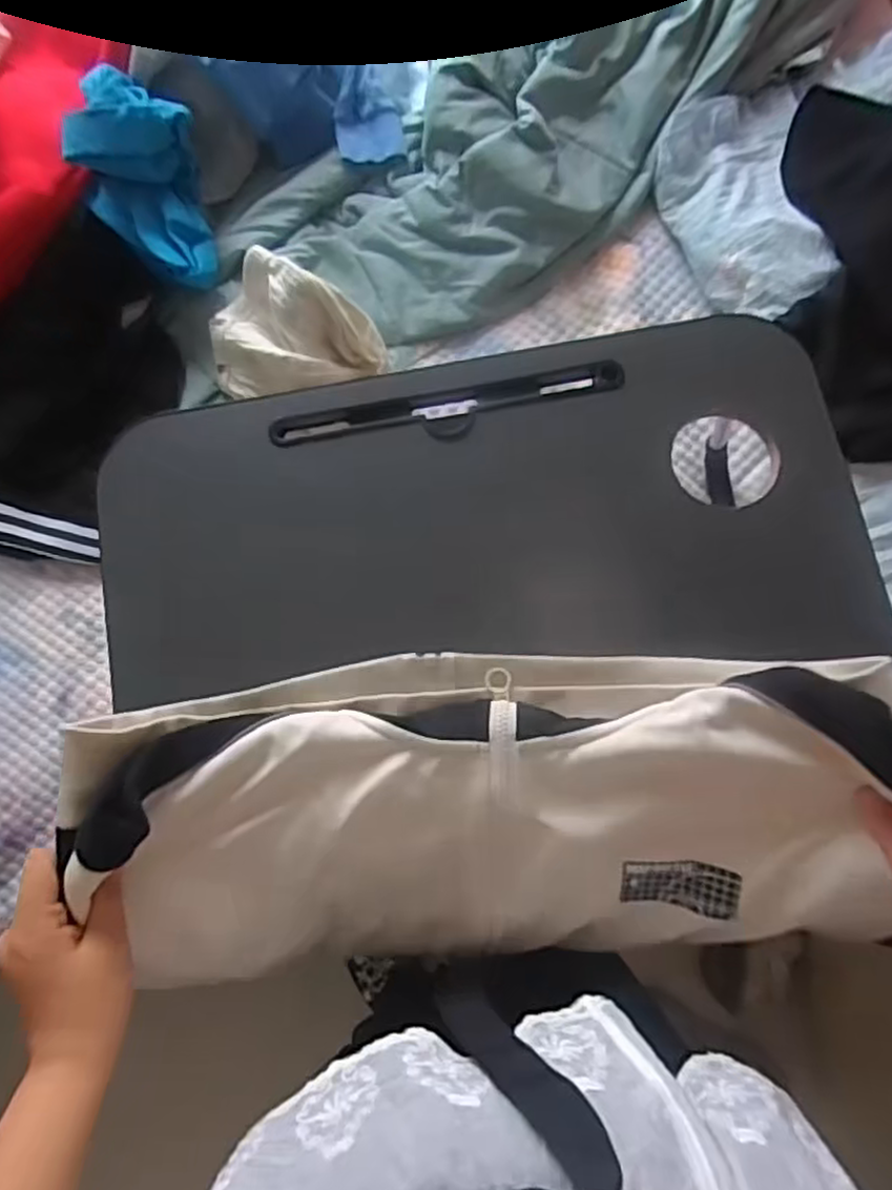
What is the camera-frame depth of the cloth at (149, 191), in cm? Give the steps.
Edge pixels: (114, 66), (153, 274)
Physical span across the view ≈ 23.5 cm
Span in the image = sqrt((153 - 114)^2 + (274 - 66)^2) = 212 px
Focal length ≈ 740 px
Depth = focal length * physical span / span in the image = 740 * 23.5 / 212 = 82.0 cm
